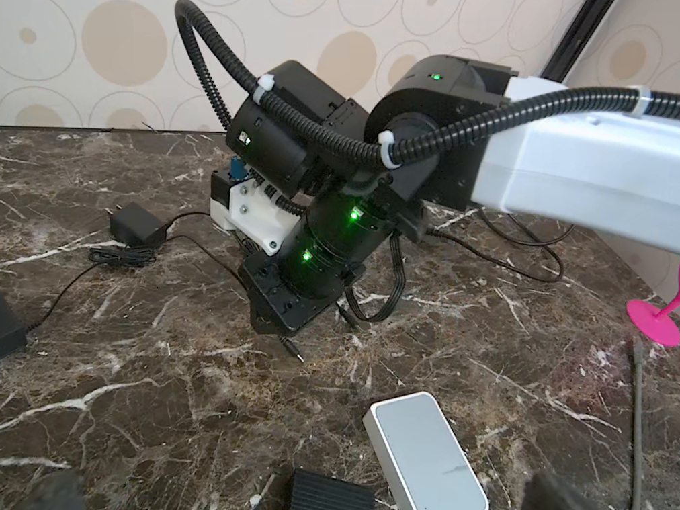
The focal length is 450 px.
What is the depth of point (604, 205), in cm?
22.3
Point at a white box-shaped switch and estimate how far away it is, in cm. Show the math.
Position in the image: (427, 465)
Edge pixels: (386, 479), (461, 447)
Apparent size = √((461 − 386)² + (479 − 447)²) = 82 px
Actual size ≈ 7.4 cm
Distance from the camera = focal length × actual size / apparent size = 450 × 7.4 / 82 = 40.6 cm
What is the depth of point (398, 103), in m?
0.248
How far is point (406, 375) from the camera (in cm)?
46.5
